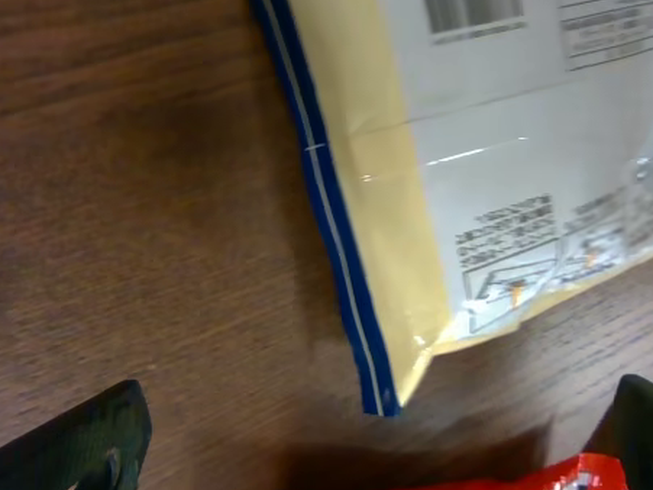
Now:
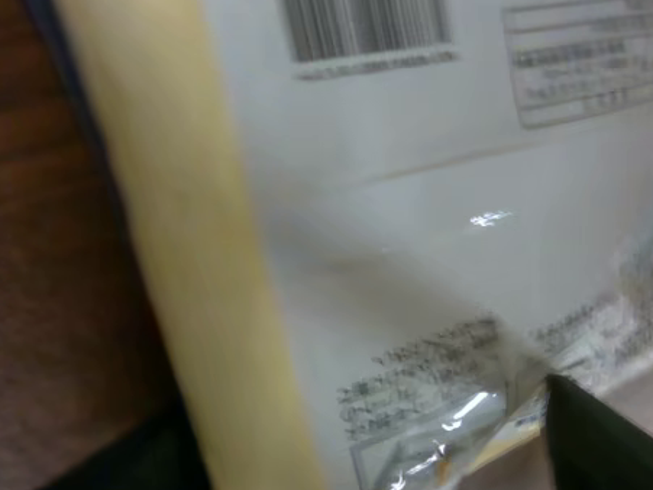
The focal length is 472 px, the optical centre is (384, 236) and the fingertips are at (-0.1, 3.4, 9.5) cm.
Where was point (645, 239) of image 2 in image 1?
[652, 153]
